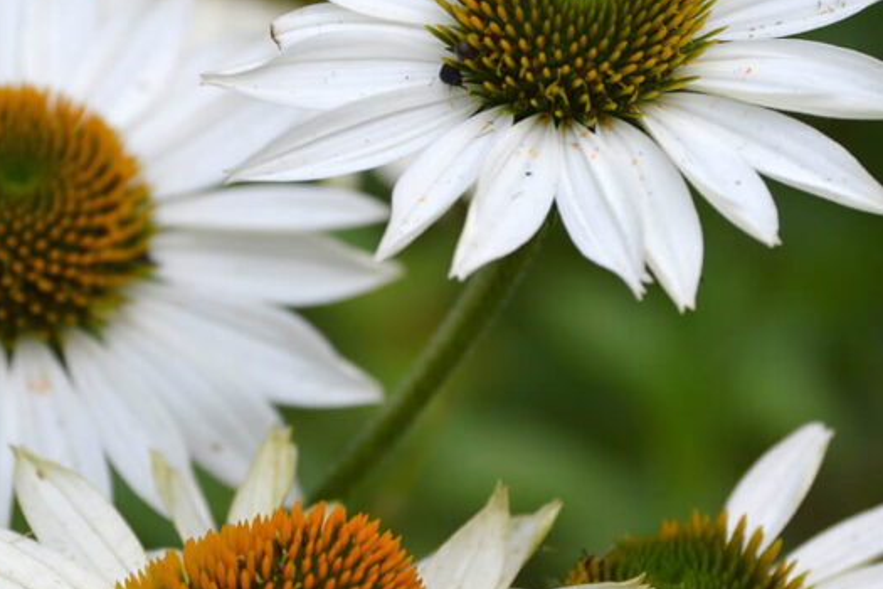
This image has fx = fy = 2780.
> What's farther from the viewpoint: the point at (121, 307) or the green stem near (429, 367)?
point at (121, 307)
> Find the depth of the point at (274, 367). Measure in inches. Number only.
13.7
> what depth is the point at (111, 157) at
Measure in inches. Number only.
14.3
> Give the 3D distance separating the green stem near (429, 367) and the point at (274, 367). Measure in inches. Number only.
1.8
